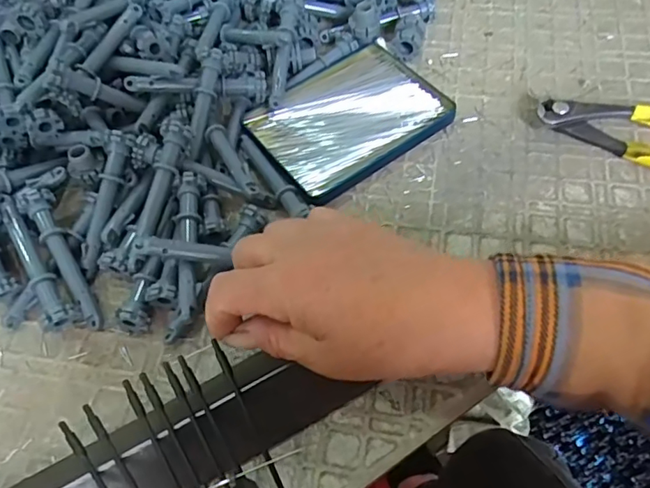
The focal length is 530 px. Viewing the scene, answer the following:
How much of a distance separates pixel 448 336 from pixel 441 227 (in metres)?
0.132

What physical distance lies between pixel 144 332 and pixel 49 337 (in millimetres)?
56

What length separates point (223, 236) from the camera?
331 millimetres

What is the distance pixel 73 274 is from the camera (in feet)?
1.058

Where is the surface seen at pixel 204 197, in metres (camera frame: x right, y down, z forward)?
(-0.077, -0.030, 0.344)

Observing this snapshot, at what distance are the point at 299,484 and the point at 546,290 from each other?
152 millimetres

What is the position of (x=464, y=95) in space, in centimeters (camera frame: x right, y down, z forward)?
(10.4, -11.1, 39.7)

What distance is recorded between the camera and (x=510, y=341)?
0.213 meters

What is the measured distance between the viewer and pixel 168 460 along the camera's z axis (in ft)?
0.830

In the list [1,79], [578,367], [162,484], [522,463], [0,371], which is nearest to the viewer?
[578,367]

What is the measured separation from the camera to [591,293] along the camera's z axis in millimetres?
216

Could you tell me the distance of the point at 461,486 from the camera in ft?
1.519

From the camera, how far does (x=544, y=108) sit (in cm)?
36.4

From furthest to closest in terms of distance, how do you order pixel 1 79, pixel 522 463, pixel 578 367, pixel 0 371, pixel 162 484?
pixel 522 463 → pixel 1 79 → pixel 0 371 → pixel 162 484 → pixel 578 367

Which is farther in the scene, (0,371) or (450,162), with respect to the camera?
(450,162)

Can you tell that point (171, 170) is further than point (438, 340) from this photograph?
Yes

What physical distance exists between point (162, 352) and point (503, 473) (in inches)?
12.28

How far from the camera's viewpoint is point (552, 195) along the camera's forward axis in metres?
0.343

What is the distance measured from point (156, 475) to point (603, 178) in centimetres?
31.6

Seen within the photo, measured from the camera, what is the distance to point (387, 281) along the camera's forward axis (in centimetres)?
22.4

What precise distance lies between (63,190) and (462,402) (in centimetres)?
30.2

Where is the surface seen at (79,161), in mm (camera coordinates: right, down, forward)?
(-160, -54, 348)

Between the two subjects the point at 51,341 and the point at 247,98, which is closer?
the point at 51,341
